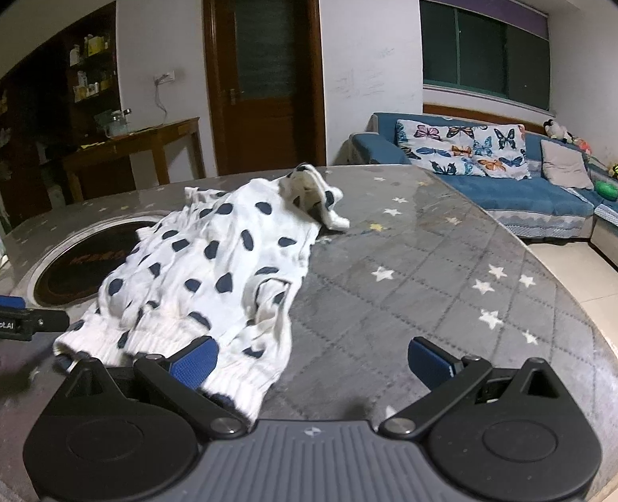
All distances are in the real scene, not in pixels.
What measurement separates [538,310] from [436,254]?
12.9 centimetres

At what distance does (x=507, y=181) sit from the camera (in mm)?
1689

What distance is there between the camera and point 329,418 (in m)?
0.153

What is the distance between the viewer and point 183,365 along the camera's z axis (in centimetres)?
9.5

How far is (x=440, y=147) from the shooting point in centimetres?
184.3

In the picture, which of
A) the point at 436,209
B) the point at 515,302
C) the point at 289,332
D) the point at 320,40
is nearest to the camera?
the point at 289,332

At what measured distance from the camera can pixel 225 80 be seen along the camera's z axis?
199.4 centimetres

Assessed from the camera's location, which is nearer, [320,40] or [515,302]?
[515,302]

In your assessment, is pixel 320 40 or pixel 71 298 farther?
pixel 320 40

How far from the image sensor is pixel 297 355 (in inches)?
7.81

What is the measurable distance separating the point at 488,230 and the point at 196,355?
38.1 cm

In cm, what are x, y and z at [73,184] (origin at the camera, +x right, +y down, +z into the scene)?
(-151.0, -45.5, 142.2)

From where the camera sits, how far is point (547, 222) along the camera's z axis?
4.802ft

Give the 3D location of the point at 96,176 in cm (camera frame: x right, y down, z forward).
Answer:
(-195.5, -71.7, 216.3)

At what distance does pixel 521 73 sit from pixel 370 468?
12.427 feet

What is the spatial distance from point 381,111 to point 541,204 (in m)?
1.322

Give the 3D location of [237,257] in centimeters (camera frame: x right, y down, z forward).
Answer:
(-6.2, 0.5, 25.4)

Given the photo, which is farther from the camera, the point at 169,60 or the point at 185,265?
the point at 169,60

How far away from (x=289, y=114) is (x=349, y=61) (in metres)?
0.667

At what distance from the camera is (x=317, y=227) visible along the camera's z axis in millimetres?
333

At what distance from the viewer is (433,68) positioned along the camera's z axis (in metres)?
2.355

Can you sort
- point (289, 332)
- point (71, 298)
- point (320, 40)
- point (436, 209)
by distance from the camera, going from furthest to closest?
point (320, 40) > point (436, 209) > point (71, 298) > point (289, 332)

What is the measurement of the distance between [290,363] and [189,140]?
7.649 feet
